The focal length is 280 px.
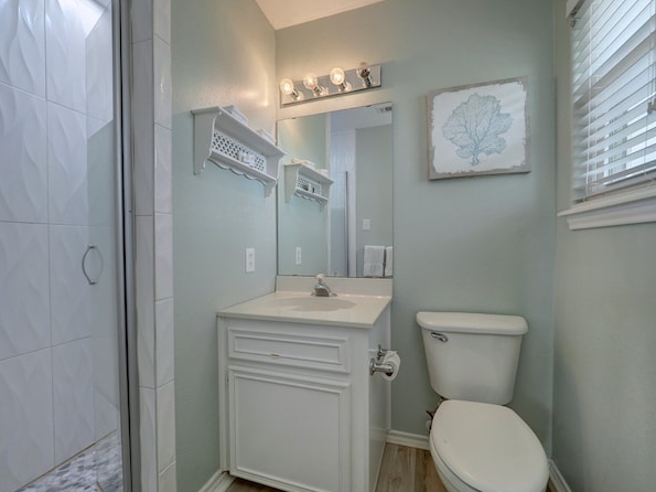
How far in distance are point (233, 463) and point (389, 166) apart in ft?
5.35

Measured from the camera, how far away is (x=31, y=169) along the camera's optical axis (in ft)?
4.03

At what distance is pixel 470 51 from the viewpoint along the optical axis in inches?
57.5

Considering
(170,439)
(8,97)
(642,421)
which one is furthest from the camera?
(8,97)

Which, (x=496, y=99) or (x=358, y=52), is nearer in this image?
(x=496, y=99)

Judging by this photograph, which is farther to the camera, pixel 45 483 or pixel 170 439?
pixel 45 483

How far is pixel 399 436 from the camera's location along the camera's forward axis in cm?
153

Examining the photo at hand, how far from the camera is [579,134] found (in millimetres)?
1166

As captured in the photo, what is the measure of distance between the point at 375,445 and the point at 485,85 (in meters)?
1.77

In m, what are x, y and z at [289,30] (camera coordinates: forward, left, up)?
(1.77, 0.24, 1.33)

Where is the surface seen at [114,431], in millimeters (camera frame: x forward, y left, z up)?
(1015, 776, -676)

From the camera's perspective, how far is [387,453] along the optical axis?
4.79 feet

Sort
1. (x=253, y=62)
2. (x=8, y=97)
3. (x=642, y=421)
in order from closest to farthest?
(x=642, y=421)
(x=8, y=97)
(x=253, y=62)

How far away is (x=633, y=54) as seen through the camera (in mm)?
884

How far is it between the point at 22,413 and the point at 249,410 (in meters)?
0.98

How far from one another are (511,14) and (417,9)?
460mm

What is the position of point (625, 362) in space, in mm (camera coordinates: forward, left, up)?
(845, -900, -353)

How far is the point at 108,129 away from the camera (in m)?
1.01

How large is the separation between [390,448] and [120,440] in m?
1.26

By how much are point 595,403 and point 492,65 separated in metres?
1.53

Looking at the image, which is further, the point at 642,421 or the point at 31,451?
the point at 31,451

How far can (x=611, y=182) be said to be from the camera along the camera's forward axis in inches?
38.6

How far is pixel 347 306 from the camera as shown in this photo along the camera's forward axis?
1.44 m
